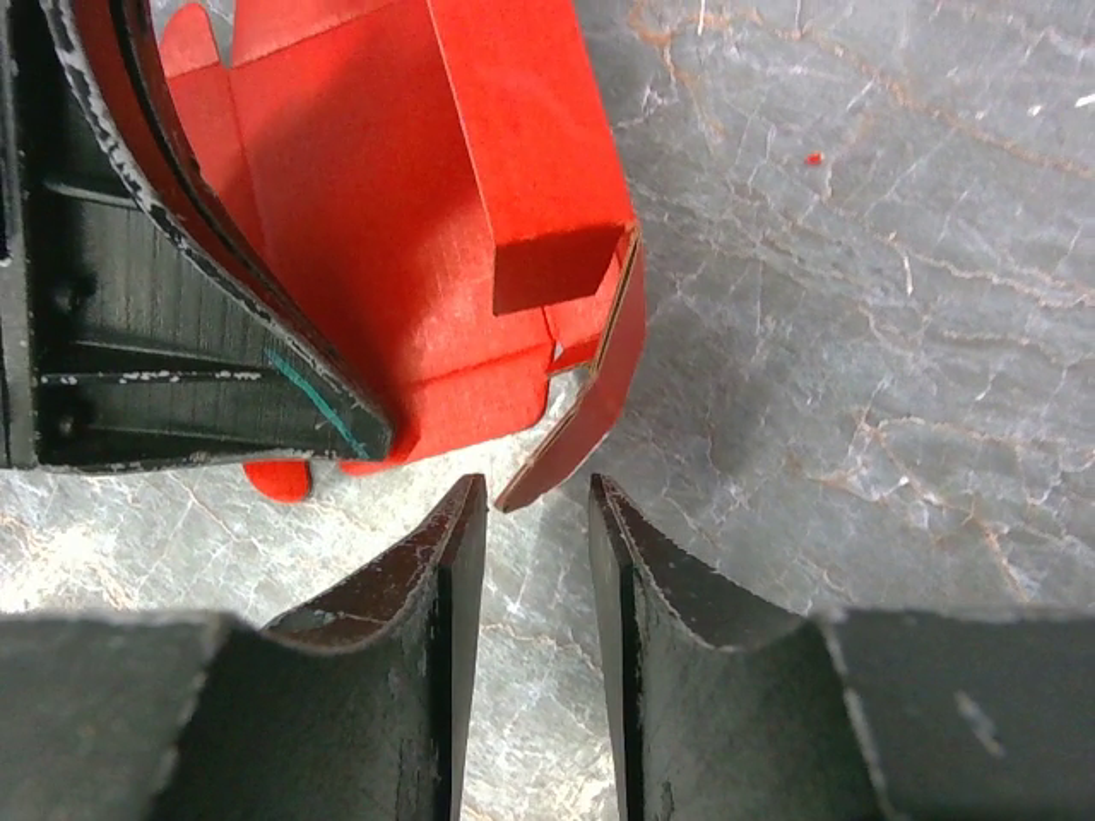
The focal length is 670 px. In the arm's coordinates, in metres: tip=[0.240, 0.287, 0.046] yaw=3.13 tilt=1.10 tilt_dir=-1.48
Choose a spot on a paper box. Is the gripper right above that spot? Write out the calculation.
Paper box: pixel (413, 158)
Where the gripper would land: (558, 503)
Error right in the image ≈ -0.041 m
Error up in the image ≈ 0.103 m
Image right, in the arm's axes = (cos(yaw), sin(yaw)) = (cos(3.13), sin(3.13)) = (-1.000, 0.012)
Image up, in the arm's axes = (-sin(yaw), cos(yaw)) = (-0.012, -1.000)
Move = error right × image right + error up × image up = -0.041 × (-1.000, 0.012) + 0.103 × (-0.012, -1.000) = (0.040, -0.103) m
Goal = tip + move = (0.240, 0.287) + (0.040, -0.103) = (0.280, 0.184) m
Distance to move = √(0.040² + (-0.103)²) = 0.110 m
Lined up (within 0.02 m)? 0.110 ≥ 0.02, so no
